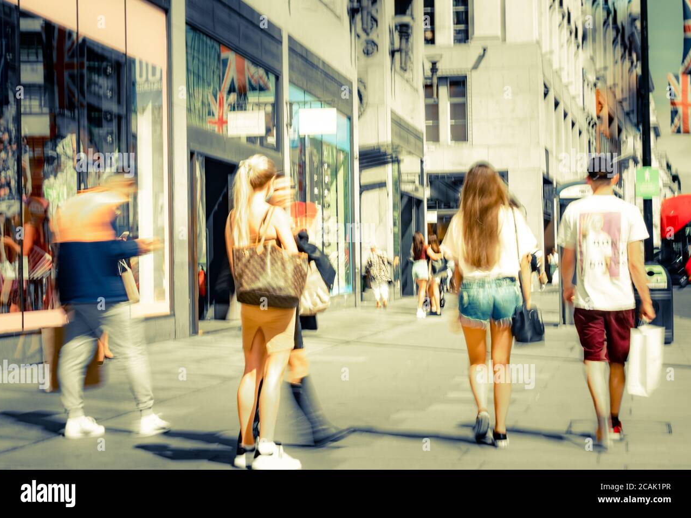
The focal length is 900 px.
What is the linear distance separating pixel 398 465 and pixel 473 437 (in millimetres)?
949

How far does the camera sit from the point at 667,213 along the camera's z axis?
42277 mm

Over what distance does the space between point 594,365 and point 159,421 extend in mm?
2948

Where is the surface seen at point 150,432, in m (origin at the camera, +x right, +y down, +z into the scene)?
(-1.33, 1.18, 6.11)

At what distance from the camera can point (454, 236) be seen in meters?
5.78

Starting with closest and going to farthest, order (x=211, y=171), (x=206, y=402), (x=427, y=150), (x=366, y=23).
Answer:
(x=206, y=402) → (x=211, y=171) → (x=366, y=23) → (x=427, y=150)

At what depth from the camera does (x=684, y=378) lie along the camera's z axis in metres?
8.79

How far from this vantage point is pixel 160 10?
43.3ft

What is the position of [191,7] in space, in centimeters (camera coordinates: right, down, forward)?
(-239, -390, 1391)

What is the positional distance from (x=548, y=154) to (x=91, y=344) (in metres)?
34.4

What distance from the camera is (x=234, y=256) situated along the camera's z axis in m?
5.06

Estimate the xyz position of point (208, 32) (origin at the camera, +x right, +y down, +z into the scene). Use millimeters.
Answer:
(-2214, -3653, 14469)

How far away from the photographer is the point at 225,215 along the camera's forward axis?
15923mm

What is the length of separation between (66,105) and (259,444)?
285 inches

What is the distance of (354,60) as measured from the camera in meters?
23.7

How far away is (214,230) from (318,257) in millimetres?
10227

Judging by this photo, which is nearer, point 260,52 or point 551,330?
point 551,330

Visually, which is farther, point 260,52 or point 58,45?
point 260,52

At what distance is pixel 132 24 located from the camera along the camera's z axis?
12.5 m

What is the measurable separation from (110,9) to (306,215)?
295 inches

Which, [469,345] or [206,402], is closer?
[469,345]

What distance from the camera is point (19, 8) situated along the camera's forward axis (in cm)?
1021

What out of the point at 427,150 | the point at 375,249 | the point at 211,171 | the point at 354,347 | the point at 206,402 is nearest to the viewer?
the point at 206,402
